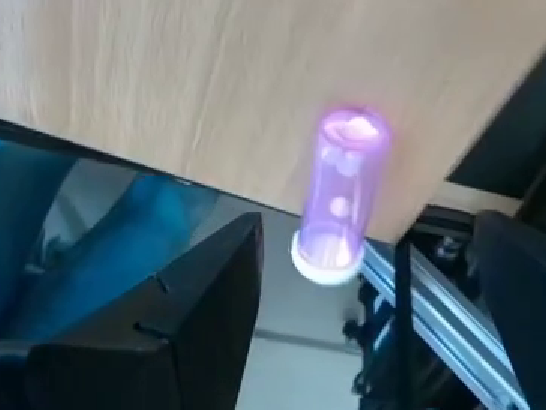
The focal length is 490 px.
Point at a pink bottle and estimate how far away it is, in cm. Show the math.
Location: (341, 192)
Endpoints: (310, 189), (373, 203)
Size in pixels = sqrt((373 - 310)**2 + (203 - 189)**2) = 65 px
Physical size ~ 2.3 cm
Distance from the camera = focal length * physical size / size in pixels = 490 * 2.3 / 65 = 17.3 cm
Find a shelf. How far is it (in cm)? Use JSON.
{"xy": [159, 24], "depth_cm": 14.7}
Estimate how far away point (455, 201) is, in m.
0.246
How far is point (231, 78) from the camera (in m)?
0.157
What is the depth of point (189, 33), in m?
0.148
